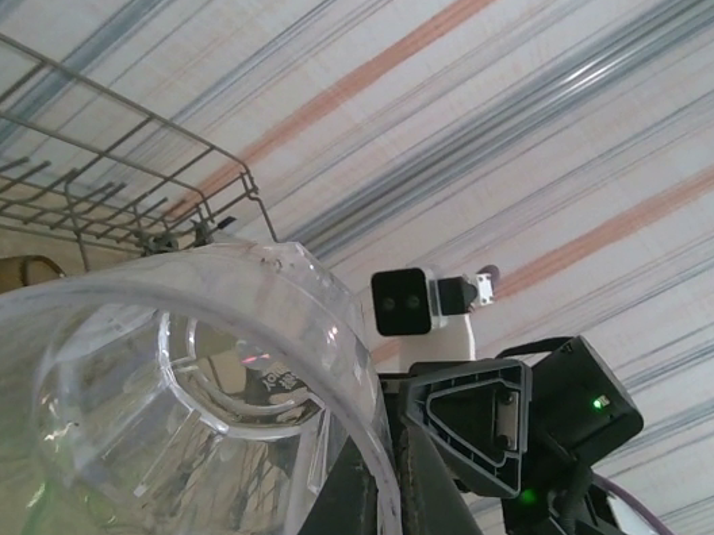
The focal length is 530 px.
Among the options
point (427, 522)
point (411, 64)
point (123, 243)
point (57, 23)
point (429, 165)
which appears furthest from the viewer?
point (429, 165)

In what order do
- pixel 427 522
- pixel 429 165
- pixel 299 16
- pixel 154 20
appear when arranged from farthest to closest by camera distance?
pixel 429 165 > pixel 299 16 > pixel 154 20 > pixel 427 522

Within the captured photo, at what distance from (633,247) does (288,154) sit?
552 millimetres

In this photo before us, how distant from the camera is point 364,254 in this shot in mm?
990

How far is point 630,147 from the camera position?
830 millimetres

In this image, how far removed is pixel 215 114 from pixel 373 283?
0.413m

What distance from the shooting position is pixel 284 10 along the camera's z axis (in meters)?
0.548

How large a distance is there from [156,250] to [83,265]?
0.089m

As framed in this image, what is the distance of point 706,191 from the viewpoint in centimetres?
77.9

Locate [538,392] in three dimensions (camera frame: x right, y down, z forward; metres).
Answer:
(0.119, 0.082, 0.338)

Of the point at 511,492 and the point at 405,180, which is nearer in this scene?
the point at 511,492

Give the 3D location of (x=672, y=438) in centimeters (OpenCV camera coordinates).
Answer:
(46.6, 25.2, 75.0)

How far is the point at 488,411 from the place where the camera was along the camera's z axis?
0.265 m

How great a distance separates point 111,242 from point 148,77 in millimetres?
190

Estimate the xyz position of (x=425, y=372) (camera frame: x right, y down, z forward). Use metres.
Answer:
(0.037, 0.057, 0.285)

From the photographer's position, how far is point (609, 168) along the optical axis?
0.840m

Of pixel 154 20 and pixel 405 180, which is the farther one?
pixel 405 180

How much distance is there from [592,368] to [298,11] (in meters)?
0.457

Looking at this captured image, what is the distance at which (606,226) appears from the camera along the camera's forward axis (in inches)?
32.68

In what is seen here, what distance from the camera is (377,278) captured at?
325mm

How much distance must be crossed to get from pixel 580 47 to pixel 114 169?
707 mm

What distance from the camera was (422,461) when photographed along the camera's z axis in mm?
78

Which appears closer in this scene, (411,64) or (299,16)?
(299,16)
